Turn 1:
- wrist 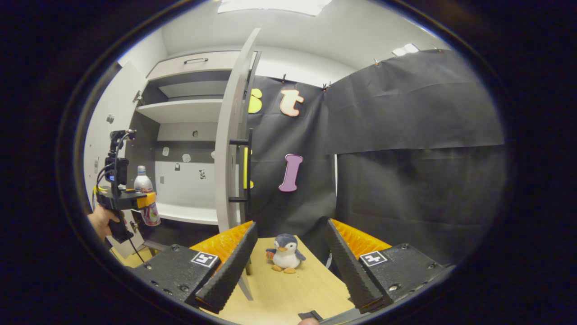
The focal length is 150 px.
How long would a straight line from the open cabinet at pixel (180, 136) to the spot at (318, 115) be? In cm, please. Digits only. 98.7
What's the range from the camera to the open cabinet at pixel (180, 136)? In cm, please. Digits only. 53.2
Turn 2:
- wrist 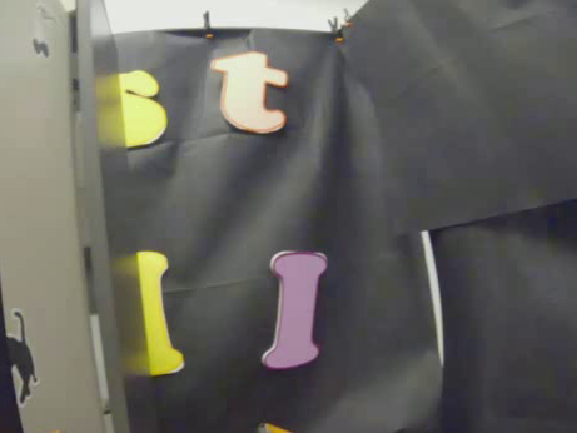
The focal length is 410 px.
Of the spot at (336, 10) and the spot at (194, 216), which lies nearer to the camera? spot at (194, 216)
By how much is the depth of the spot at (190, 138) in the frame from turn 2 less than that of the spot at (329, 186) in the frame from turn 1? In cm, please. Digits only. 16.5
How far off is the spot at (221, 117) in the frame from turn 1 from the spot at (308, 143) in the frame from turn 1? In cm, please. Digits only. 93.6
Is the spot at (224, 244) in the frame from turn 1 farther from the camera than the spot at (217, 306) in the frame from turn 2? nope
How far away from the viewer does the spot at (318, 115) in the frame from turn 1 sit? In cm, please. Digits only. 108.5
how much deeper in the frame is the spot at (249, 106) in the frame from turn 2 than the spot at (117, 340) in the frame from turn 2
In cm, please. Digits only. 67.8
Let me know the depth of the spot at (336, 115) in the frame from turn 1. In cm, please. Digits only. 97.0
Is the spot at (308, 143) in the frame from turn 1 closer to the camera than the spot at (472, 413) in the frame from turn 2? nope
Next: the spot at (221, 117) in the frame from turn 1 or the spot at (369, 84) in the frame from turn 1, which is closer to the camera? spot at (221, 117) in the frame from turn 1
